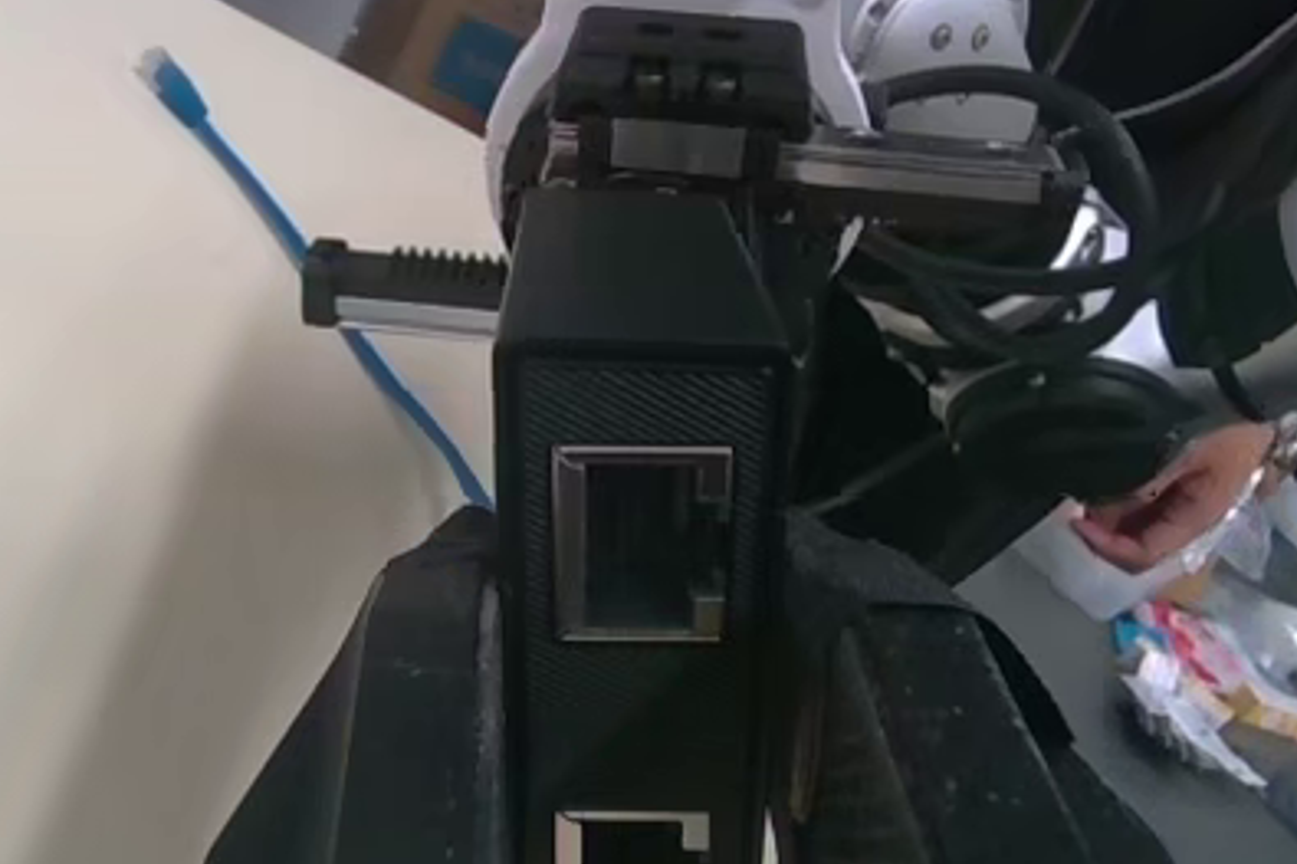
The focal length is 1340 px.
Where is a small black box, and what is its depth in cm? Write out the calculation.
Position in the image: (648, 546)
Endpoints: (504, 607), (769, 607)
Apparent size = 769 - 504 = 265 px
Physical size ≈ 1.7 cm
Depth = focal length * physical size / apparent size = 1340 * 1.7 / 265 = 8.6 cm
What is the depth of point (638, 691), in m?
0.089
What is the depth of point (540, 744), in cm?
8.9
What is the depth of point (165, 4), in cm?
59.7
